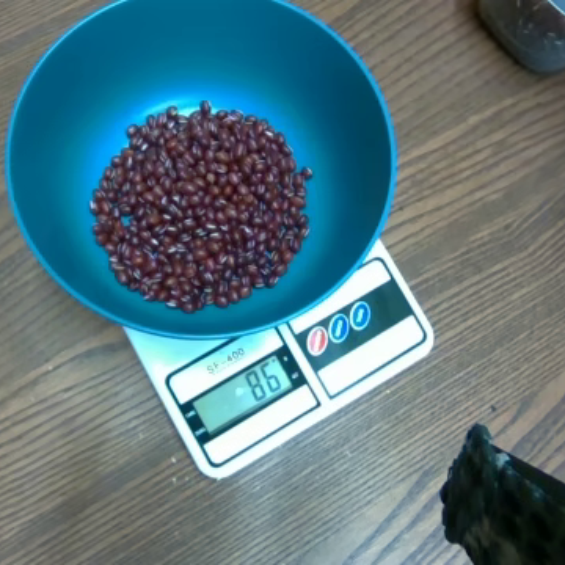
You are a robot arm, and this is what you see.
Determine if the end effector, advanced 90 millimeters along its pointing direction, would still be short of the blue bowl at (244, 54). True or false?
True
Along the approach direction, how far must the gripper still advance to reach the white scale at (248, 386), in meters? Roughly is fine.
0.15 meters
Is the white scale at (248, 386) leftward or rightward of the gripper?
Right
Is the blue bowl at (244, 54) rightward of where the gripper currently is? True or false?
True
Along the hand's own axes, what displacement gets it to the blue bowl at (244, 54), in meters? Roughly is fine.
0.02 meters to the right, 0.06 meters up, 0.22 meters forward
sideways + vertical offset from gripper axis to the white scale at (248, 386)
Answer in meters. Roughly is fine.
0.02 meters to the right, 0.10 meters down
